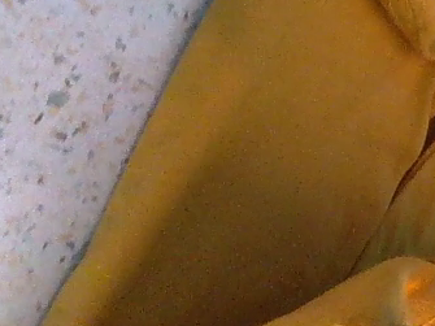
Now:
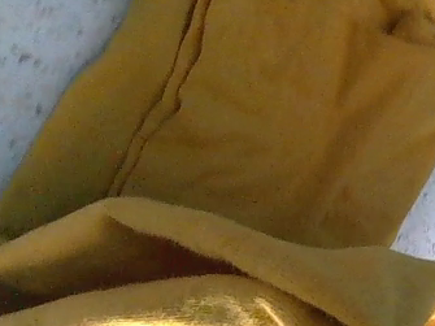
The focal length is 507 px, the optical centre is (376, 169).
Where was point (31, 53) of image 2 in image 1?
out of view
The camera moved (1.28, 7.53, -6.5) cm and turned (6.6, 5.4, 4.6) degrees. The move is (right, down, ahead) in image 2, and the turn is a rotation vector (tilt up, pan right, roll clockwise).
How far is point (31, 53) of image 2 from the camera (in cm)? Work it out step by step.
Same point in image 1: out of view, so can't triangulate
Depth by eye ≈ 17.7 cm
